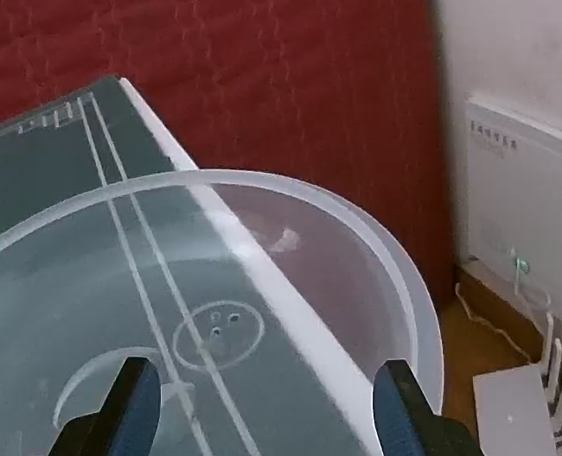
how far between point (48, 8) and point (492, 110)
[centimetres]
Point (492, 110) lies at a distance from point (48, 8) of about 64.8 centimeters.
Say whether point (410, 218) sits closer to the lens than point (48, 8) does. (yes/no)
No.
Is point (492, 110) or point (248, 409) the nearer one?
Looking at point (492, 110) and point (248, 409), the camera sits closer to point (248, 409).
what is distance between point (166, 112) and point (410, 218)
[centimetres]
A straight line from point (166, 112) to point (410, 218) would be 48.6 centimeters long.
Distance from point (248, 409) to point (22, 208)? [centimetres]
Measured in 3D, the distance from point (22, 208) to point (248, 409) is 25.3 centimeters.
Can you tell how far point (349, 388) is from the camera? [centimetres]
From the look of it, point (349, 388) is 17.8 centimeters from the camera.
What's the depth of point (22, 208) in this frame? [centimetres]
The estimated depth of point (22, 208) from the camera is 34.8 centimeters.
